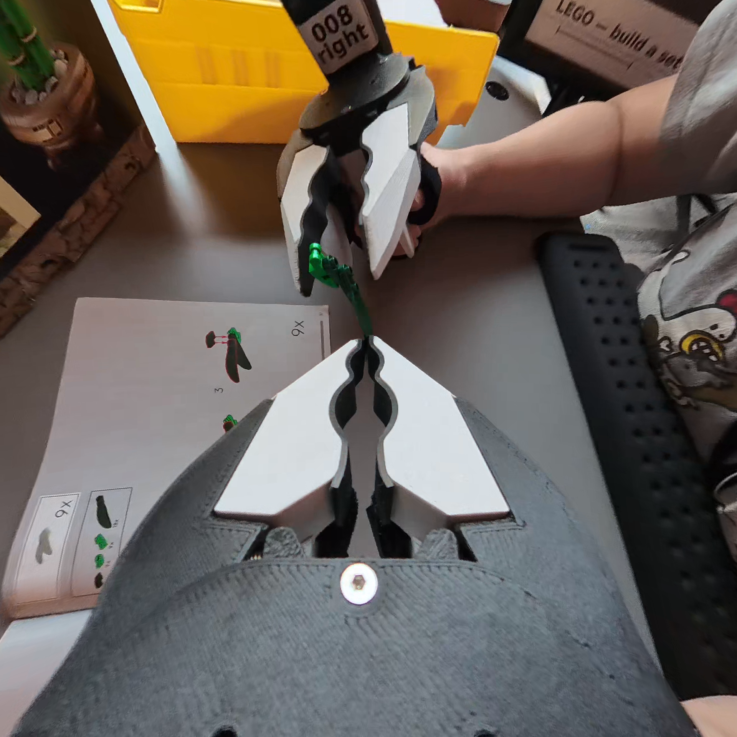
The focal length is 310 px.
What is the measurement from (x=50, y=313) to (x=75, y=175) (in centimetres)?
9.3

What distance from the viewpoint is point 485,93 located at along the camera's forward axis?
1.314ft

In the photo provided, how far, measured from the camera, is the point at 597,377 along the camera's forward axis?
28.0 cm

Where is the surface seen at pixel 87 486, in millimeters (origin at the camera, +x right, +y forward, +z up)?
(-167, 184, -70)

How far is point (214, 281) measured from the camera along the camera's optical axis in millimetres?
243

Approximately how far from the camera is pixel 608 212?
5.094 feet

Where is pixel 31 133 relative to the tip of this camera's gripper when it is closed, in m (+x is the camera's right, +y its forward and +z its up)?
(-0.188, 0.021, 0.118)

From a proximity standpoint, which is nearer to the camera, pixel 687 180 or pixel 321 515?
pixel 321 515

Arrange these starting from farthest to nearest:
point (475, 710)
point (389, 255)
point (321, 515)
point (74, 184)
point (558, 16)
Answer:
point (558, 16), point (74, 184), point (389, 255), point (321, 515), point (475, 710)

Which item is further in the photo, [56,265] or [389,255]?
[56,265]

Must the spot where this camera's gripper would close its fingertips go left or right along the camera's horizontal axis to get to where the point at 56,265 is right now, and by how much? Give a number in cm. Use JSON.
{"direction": "left", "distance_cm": 21.6}

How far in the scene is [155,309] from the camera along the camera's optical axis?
8.90 inches

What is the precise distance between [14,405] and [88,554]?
0.104 meters

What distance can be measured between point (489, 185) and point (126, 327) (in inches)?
12.86

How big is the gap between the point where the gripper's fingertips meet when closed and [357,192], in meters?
0.116

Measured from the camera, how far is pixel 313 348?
246 millimetres

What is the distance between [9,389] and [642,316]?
50.6 cm

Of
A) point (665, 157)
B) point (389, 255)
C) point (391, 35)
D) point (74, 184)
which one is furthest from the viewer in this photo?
point (665, 157)

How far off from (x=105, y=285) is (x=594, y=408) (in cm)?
40.9

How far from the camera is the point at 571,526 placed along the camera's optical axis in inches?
2.43

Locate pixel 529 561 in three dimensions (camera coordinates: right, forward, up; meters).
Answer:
(0.029, 0.056, -0.035)

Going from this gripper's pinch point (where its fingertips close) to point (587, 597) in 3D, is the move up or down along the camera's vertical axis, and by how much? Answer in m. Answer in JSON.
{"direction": "down", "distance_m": 0.053}

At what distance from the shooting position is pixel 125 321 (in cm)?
21.9

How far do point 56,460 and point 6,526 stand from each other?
38 millimetres

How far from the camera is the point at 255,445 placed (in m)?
0.080

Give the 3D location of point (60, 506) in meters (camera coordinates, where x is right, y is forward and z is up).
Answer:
(-0.175, 0.176, -0.079)
